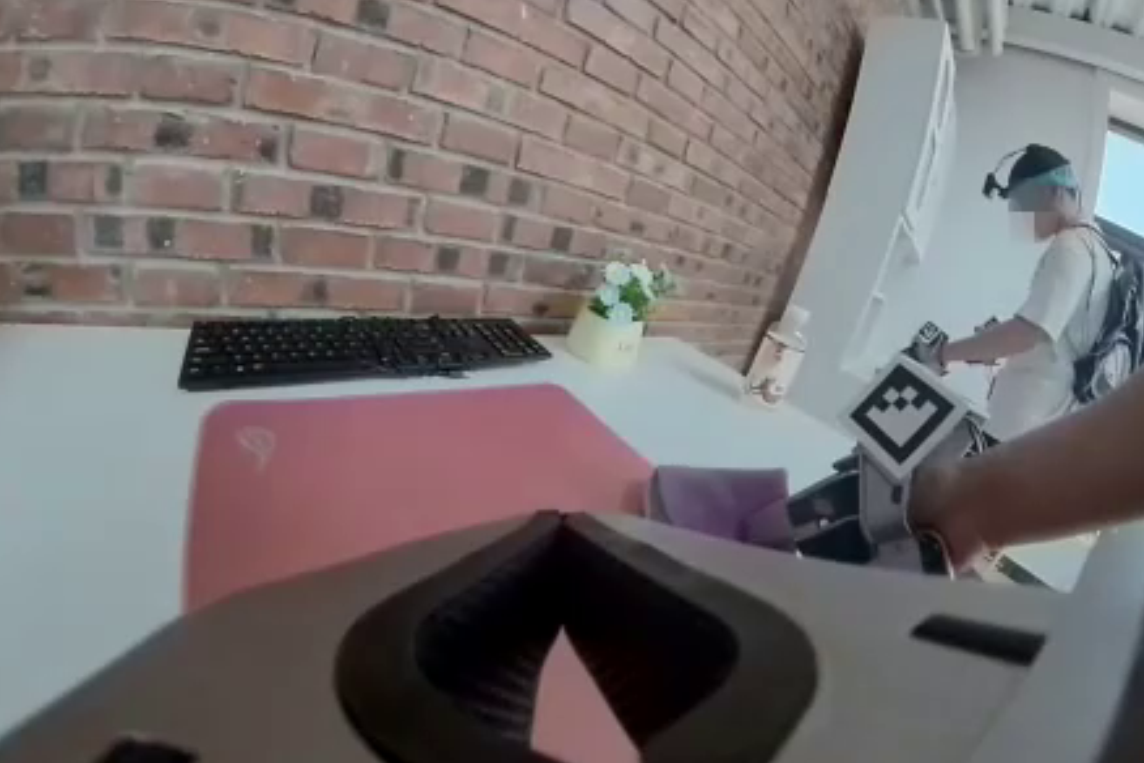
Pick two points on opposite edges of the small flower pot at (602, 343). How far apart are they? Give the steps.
Physical span: about 11.7 cm
Edge pixels: (569, 329), (637, 351)
Span in the image = sqrt((637 - 569)^2 + (351 - 329)^2) = 71 px
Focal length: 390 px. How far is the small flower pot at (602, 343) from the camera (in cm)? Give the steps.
Distance = focal length * physical span / span in the image = 390 * 11.7 / 71 = 64.3 cm
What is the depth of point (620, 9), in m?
0.539
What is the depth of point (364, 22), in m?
0.367
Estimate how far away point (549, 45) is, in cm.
50.8
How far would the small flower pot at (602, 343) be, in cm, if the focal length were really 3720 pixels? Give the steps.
Distance = focal length * physical span / span in the image = 3720 * 11.7 / 71 = 613.0 cm
